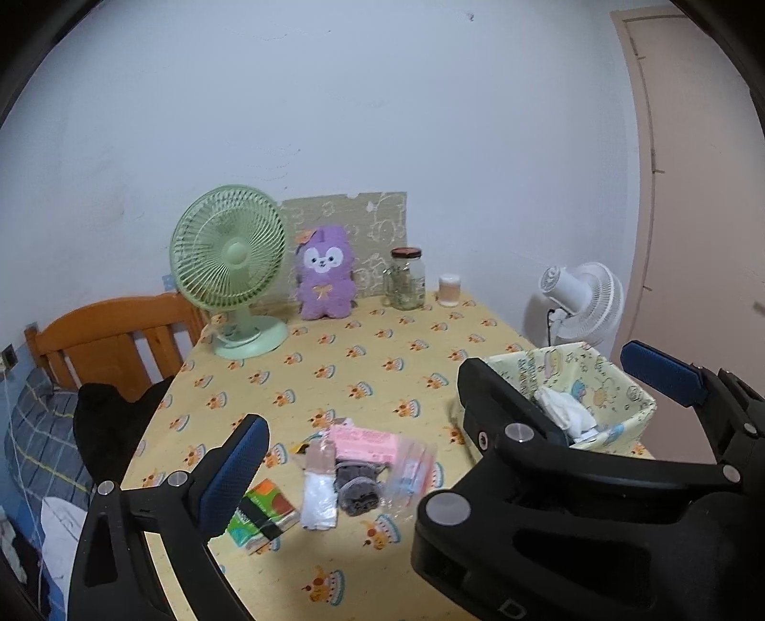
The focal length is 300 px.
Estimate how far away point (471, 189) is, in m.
0.717
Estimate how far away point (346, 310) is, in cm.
67.2
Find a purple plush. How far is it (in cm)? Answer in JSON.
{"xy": [325, 257], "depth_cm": 64.1}
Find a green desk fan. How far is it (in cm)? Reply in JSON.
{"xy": [227, 246], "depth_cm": 39.5}
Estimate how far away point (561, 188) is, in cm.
76.0
